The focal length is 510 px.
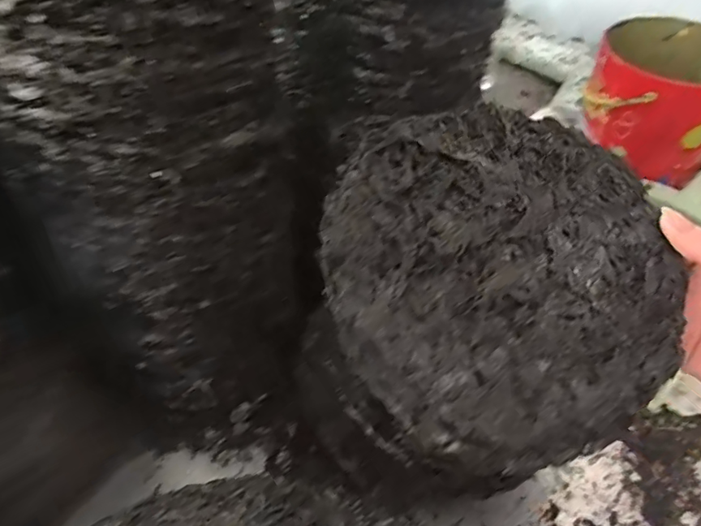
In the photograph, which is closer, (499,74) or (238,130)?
(238,130)

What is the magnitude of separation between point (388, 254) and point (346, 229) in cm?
2.5

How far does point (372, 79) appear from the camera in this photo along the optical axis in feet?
1.44

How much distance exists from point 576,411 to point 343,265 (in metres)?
0.14

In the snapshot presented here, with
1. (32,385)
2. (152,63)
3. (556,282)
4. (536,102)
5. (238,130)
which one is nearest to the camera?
(556,282)

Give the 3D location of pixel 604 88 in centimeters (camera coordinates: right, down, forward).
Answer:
(30.6, -21.0, 59.5)

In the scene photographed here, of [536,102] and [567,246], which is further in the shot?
[536,102]

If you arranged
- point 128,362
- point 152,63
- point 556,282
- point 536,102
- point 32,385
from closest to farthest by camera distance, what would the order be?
point 556,282, point 152,63, point 32,385, point 128,362, point 536,102

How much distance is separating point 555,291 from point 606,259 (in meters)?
0.03

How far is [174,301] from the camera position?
40.6cm

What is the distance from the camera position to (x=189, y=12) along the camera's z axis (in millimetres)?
284

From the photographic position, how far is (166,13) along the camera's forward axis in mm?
278

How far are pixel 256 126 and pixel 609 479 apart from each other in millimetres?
437

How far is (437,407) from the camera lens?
0.787 feet

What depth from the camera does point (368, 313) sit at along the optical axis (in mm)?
246

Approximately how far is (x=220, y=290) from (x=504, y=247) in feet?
0.82

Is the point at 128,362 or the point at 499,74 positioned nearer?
the point at 128,362

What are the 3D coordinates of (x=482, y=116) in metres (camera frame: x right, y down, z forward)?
(0.079, -0.087, 0.300)

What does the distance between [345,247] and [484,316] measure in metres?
0.08

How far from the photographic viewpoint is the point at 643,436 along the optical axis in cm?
48.0

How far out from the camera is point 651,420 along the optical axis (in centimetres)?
49.1

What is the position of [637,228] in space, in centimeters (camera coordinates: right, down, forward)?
(16.3, -2.0, 27.8)

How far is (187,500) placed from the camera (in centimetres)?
29.1
